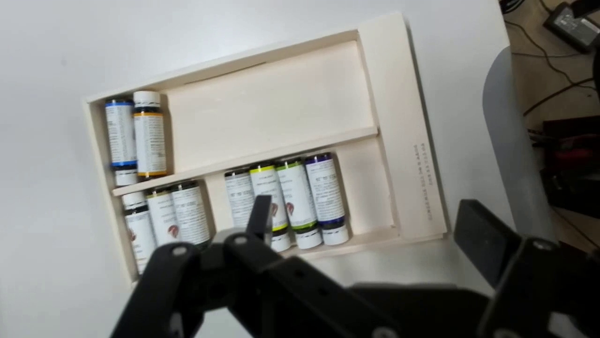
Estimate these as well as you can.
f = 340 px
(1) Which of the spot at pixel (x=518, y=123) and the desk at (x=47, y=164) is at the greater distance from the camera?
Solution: The desk at (x=47, y=164) is further.
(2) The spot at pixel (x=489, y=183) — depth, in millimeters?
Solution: It's 300 mm away.
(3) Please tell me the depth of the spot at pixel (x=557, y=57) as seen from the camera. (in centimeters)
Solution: Approximately 96.0 cm.
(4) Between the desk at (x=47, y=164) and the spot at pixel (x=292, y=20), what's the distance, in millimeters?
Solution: Straight line: 289 mm.
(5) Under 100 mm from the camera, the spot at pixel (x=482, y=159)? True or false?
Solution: False.
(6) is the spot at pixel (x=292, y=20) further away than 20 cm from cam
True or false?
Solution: True.
